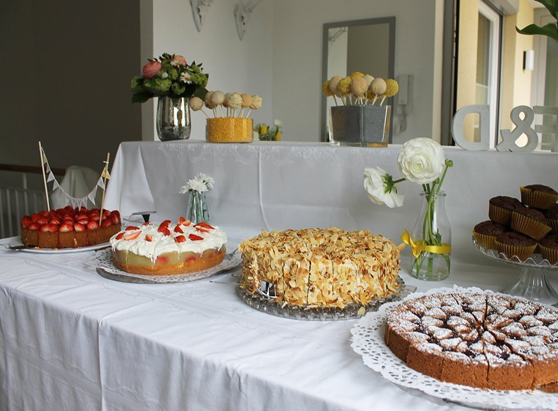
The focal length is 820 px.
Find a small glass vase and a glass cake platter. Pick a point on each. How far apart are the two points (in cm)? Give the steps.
Small glass vase: pixel (432, 240), depth ≈ 163.5 cm
Glass cake platter: pixel (320, 310), depth ≈ 141.6 cm
Gap across the image ≈ 25.8 cm
Depth gap = 163.5 - 141.6 = 21.9 cm
Distance = √(gap across the image² + depth gap²) = √(25.8² + 21.9²) = 33.8 cm
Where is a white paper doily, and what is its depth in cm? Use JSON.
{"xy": [124, 276], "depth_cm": 162.7}
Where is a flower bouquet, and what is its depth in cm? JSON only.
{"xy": [432, 212], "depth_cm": 163.3}
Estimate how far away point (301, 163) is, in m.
1.966
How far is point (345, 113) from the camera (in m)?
1.866
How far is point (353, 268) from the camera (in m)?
1.420
